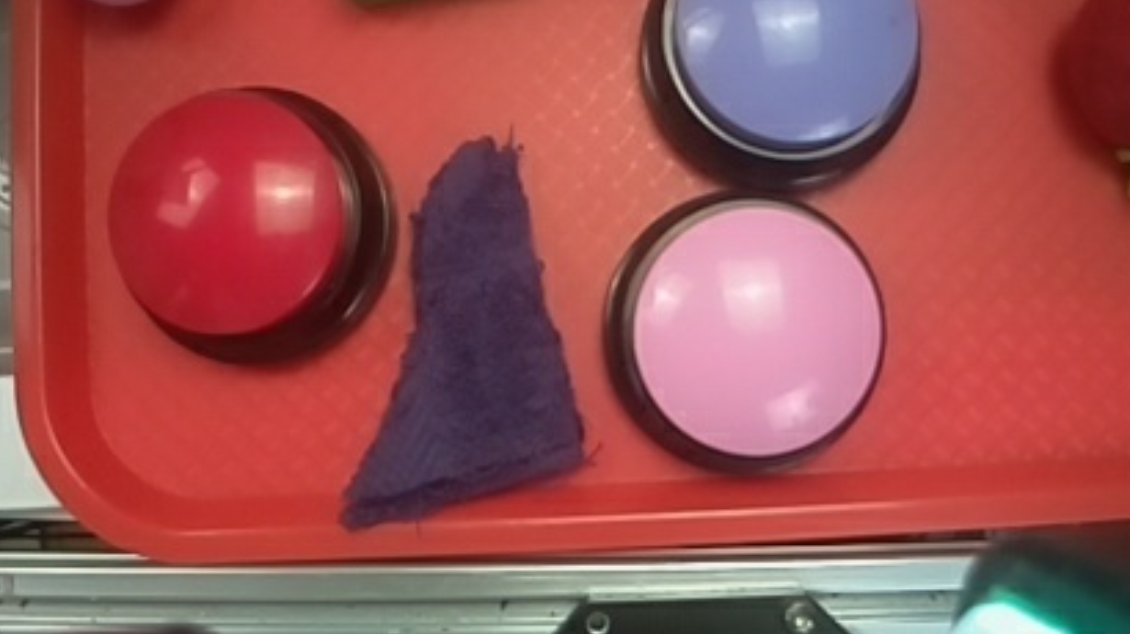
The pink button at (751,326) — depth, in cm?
Estimated at 25.1 centimetres.
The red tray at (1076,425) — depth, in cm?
Estimated at 28.8 centimetres.
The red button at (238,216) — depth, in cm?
Estimated at 24.9 centimetres.
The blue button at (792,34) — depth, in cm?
Estimated at 25.3 centimetres.
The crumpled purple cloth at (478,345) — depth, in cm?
Estimated at 26.9 centimetres.
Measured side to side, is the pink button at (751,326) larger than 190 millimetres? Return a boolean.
false
